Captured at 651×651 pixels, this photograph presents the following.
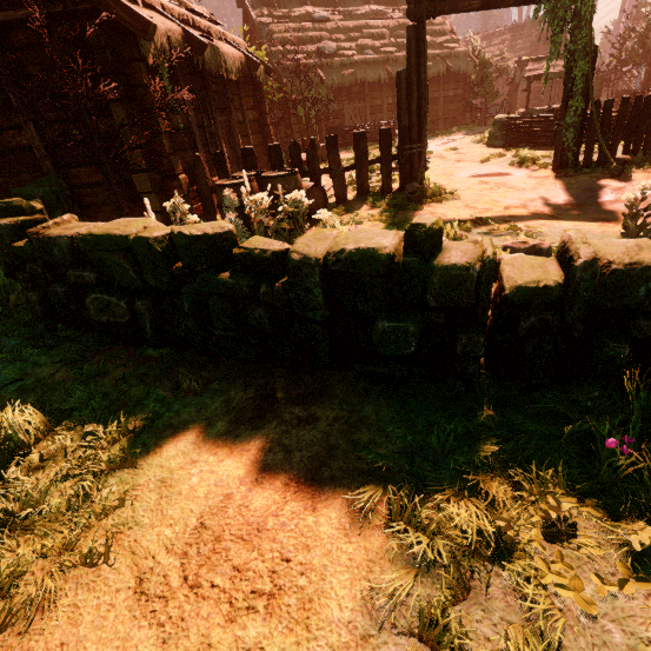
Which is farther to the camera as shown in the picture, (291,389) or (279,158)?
(279,158)

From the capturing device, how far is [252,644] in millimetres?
1552

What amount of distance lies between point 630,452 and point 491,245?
128 cm

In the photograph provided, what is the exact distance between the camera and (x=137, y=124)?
269 inches

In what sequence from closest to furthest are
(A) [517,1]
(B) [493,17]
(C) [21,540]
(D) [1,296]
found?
1. (C) [21,540]
2. (D) [1,296]
3. (A) [517,1]
4. (B) [493,17]

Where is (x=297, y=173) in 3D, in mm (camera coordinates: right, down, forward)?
(-452, -2534, 6278)

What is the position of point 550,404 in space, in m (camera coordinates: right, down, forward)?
(1.42, 0.50, 2.31)

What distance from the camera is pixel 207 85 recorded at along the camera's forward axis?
924 centimetres

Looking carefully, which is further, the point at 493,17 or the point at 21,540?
the point at 493,17

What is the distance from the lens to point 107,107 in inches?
266

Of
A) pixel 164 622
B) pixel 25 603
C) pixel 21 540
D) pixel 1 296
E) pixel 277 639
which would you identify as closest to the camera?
pixel 277 639

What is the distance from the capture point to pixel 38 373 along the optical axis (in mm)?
3619

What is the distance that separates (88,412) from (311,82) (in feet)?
68.9

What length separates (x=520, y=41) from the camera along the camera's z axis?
36.3 metres

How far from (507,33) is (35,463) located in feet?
172

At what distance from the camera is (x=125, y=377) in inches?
124

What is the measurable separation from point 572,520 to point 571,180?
836 centimetres

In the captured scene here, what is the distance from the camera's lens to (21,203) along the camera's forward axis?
4.16m

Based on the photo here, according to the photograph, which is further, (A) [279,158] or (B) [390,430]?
(A) [279,158]

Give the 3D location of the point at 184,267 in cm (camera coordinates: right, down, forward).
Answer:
(-111, -46, 304)

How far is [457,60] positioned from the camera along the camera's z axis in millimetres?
21871

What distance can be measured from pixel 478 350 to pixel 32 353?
4138 mm

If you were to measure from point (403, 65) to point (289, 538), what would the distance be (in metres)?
25.0
